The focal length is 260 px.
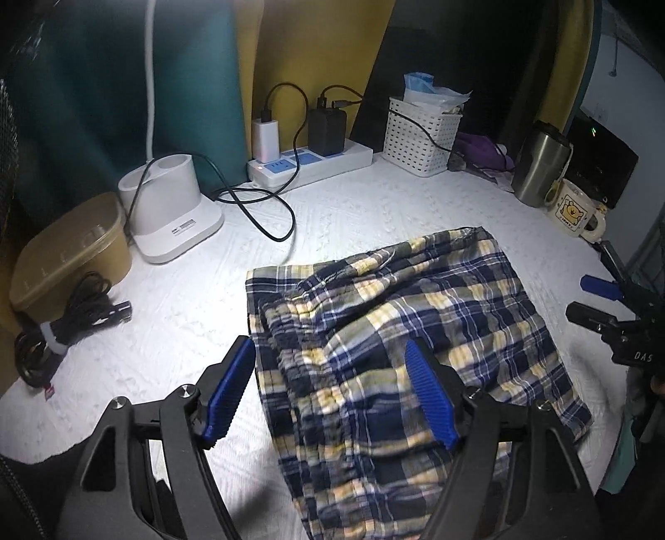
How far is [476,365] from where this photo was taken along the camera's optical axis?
0.14m

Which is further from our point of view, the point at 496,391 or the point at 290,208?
the point at 290,208

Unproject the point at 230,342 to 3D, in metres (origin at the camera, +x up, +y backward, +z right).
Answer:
(-0.046, -0.172, -0.077)

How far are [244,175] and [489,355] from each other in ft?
1.11

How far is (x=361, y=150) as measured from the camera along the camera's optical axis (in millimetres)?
359

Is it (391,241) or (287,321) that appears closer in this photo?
(287,321)

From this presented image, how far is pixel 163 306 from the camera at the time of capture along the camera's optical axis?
18.2 centimetres

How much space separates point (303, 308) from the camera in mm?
147

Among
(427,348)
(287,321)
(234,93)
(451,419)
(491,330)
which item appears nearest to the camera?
(451,419)

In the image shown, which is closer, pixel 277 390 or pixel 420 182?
pixel 277 390

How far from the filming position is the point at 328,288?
15.0cm

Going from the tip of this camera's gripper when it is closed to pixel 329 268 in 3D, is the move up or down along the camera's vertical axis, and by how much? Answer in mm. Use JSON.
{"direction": "up", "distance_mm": 41}

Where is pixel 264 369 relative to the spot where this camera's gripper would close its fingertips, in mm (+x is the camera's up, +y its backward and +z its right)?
(-23, -23, -47)

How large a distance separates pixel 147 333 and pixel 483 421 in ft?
0.73

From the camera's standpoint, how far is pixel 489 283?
19.3cm

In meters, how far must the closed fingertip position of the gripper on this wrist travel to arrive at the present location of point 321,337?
0.01

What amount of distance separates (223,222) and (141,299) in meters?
0.12

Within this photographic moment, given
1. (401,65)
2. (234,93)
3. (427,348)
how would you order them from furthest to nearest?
(401,65), (234,93), (427,348)

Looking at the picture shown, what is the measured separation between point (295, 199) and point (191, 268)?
15.0 cm

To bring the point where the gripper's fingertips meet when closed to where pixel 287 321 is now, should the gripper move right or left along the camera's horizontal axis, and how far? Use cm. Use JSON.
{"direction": "left", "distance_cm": 2.7}

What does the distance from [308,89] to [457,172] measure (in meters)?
0.30

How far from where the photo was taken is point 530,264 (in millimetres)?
271

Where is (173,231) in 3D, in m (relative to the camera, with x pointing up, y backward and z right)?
(0.050, -0.224, -0.170)

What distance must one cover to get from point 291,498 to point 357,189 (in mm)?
336

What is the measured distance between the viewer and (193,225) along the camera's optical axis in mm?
234

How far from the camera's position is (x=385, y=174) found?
366mm

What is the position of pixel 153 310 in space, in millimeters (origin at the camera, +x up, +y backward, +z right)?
(-26, -177, -157)
